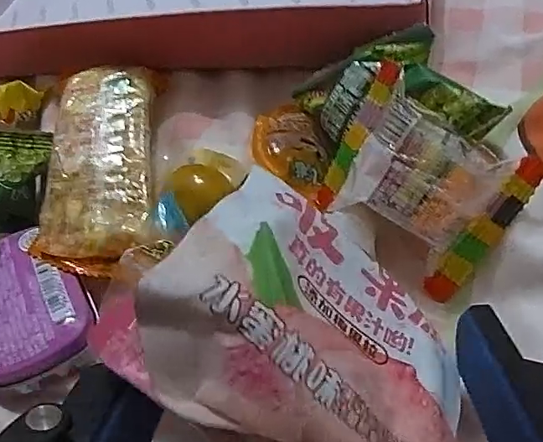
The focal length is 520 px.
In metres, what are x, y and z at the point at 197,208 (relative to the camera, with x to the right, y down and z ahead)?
(-0.024, -0.004, 0.167)

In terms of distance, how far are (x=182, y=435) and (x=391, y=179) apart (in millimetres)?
94

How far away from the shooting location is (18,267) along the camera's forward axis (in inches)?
6.59

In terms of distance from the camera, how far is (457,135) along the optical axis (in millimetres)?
138

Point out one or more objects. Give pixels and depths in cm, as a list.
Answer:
- long cracker pack (100, 154): 18.1 cm
- purple tin (19, 309): 15.8 cm
- colourful block-pattern packet (422, 154): 13.5 cm
- empty red box (187, 32): 19.4 cm

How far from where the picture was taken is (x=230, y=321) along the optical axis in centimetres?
9.2

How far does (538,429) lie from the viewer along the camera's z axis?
0.072m

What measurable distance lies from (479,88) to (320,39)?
6.4 centimetres

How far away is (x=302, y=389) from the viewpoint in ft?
0.321

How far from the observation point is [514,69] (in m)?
0.180

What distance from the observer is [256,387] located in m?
0.095

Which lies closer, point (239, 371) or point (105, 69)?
point (239, 371)

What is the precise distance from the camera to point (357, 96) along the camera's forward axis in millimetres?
163

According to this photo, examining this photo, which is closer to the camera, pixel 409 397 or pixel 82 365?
pixel 409 397

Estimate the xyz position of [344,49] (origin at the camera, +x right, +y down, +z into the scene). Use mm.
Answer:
(27, -65, 187)

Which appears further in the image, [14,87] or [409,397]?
[14,87]

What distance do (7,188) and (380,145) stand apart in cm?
14.0

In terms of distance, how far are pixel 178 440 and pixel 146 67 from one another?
0.490ft
